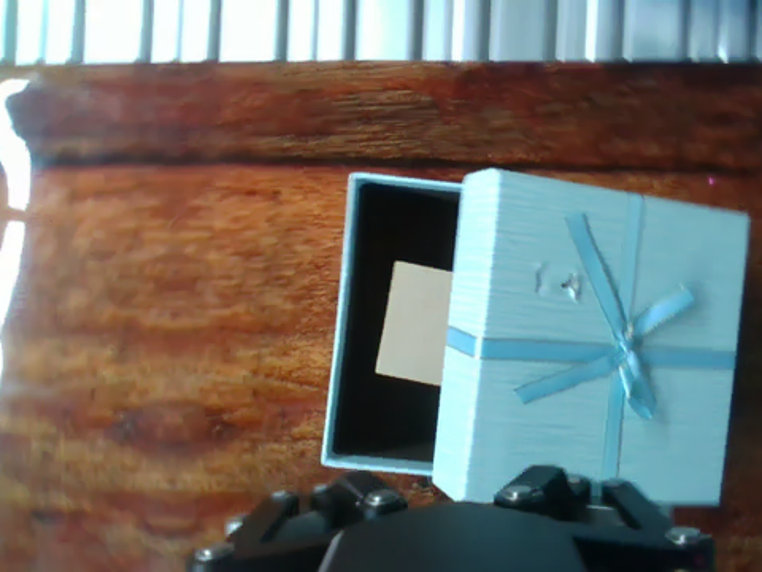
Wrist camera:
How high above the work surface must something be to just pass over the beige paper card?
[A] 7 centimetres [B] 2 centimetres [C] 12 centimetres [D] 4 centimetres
A
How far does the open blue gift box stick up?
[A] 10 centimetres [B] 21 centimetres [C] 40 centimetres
A
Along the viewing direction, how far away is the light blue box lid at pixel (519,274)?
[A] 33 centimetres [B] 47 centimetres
A
